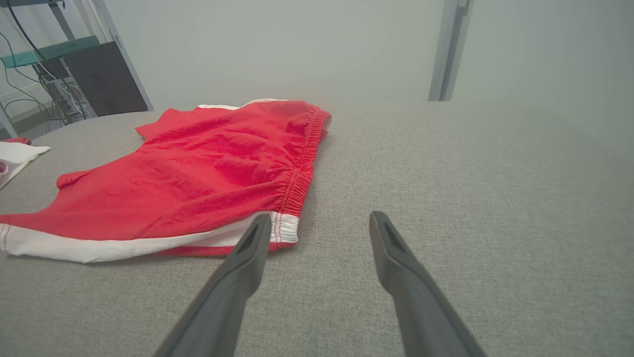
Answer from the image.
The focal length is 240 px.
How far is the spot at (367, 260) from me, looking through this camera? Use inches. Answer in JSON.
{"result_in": 7.3}
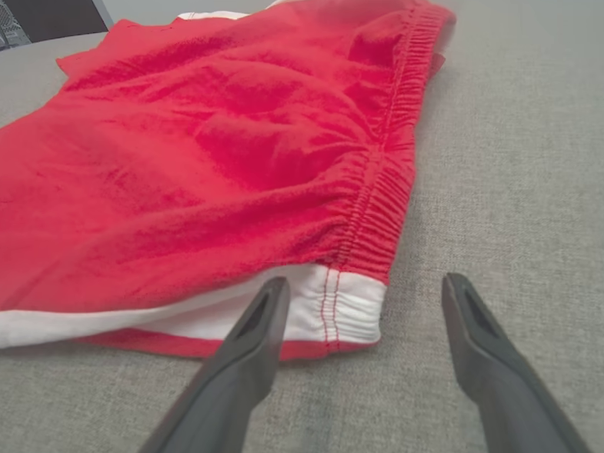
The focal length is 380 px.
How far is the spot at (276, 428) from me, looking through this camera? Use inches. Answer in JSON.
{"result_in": 4.7}
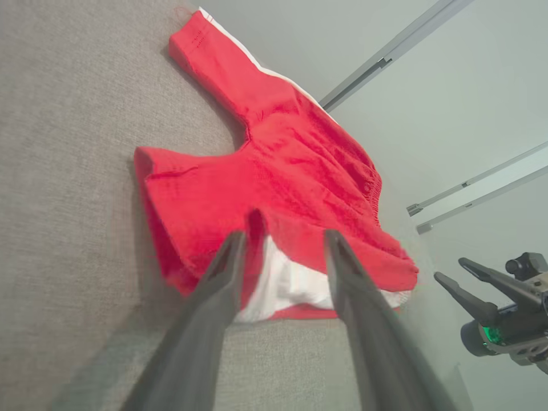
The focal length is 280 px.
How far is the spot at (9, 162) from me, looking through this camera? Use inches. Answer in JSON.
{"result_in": 4.8}
